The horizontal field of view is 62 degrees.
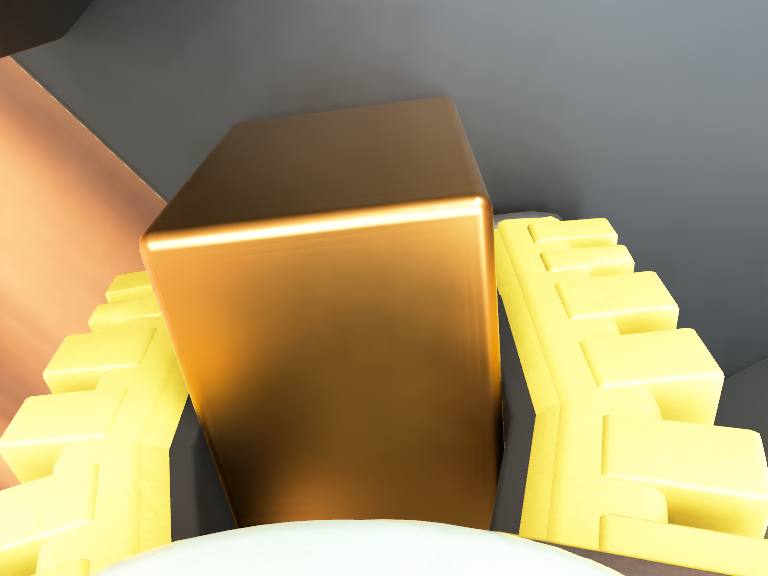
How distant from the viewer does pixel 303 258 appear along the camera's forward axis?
0.071m

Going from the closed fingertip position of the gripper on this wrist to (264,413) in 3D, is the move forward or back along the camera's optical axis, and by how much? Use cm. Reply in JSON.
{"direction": "back", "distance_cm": 3.6}

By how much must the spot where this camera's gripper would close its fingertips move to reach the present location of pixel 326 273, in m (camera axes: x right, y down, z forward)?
(-0.004, -0.010, -0.046)

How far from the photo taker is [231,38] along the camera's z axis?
108 mm

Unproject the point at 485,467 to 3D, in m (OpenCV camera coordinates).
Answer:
(0.014, 0.024, 0.086)

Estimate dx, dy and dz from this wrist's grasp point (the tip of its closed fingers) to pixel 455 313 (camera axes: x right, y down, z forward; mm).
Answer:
(11, -6, -44)

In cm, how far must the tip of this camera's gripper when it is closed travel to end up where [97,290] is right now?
7.8

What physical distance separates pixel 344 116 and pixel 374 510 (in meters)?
0.062

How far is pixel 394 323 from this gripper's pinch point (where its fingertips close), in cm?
4.4

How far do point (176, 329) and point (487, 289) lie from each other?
0.037 m

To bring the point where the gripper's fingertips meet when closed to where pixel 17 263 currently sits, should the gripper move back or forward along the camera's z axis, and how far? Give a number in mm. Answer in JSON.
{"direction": "forward", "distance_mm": 36}

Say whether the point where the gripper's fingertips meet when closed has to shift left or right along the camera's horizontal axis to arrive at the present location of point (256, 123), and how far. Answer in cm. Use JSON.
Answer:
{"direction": "left", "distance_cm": 1.9}

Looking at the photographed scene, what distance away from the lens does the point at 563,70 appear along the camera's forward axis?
108 mm

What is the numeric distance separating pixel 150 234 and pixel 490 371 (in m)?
0.043

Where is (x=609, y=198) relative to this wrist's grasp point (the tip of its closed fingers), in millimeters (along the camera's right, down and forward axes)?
(45, -25, 1)

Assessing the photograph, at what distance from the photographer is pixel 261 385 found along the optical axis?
79 mm

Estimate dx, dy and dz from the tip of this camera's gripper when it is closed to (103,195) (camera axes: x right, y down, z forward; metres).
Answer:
(-0.060, -0.029, 0.026)

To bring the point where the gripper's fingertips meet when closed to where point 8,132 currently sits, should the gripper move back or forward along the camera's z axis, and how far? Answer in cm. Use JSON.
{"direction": "forward", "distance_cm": 1.9}

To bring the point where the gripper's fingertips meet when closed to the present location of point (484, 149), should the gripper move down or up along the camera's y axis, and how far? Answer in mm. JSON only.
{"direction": "up", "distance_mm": 34}

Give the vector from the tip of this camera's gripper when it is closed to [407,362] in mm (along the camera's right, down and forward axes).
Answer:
(6, 1, -41)
